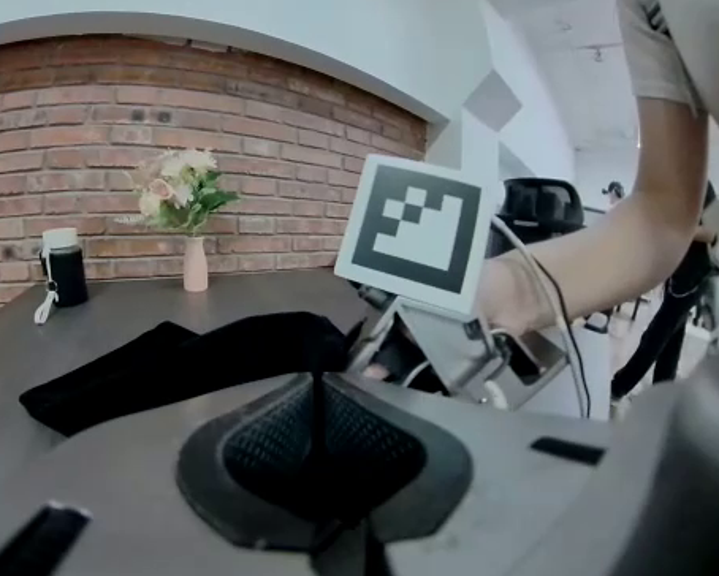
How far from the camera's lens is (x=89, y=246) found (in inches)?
14.38

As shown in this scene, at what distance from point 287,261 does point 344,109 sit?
596 mm

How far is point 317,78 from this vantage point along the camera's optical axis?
0.619 metres

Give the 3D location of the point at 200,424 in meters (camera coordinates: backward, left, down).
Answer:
(-0.061, 0.048, 0.046)

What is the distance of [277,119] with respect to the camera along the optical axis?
0.589m

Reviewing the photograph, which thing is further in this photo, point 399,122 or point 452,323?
point 399,122

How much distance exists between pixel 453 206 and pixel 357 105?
0.913 meters

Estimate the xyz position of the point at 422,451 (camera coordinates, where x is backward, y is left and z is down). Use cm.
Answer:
(-6.4, -1.9, 4.7)

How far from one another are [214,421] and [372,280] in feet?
0.271

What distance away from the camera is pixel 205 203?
421 mm

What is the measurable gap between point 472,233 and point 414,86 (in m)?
0.962

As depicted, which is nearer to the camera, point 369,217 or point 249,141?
point 369,217

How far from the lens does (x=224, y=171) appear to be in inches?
21.42

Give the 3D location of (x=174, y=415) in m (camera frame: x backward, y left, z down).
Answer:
(-0.063, 0.060, 0.046)

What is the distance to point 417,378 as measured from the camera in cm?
12.6

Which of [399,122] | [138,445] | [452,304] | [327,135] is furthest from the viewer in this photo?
[399,122]

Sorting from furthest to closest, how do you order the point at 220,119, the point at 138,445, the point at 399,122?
1. the point at 399,122
2. the point at 220,119
3. the point at 138,445

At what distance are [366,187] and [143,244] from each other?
67.0cm

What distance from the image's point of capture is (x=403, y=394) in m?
0.097

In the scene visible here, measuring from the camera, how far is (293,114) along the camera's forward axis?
0.615 metres

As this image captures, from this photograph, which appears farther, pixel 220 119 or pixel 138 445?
pixel 220 119

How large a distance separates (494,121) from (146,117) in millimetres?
1442

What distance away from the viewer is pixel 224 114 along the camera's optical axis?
487 mm
